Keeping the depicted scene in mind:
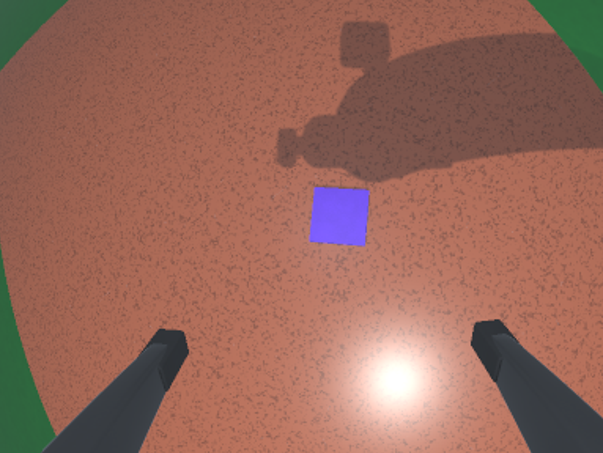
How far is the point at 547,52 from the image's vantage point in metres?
0.325

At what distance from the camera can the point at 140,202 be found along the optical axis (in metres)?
0.425

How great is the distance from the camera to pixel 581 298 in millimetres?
288

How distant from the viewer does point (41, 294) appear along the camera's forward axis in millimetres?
458

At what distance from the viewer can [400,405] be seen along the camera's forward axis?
1.057ft

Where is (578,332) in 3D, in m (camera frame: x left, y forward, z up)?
(-0.286, 0.284, -0.114)

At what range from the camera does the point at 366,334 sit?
1.118 ft

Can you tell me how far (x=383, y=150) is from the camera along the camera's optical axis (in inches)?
14.16

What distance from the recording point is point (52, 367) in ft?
1.439

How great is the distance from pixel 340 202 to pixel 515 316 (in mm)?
214

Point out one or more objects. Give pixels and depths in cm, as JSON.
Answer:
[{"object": "tile", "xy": [339, 216], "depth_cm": 35.5}]

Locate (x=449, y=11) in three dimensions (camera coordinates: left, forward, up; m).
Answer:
(-0.179, 0.360, 0.264)

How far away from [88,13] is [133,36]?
18.8cm
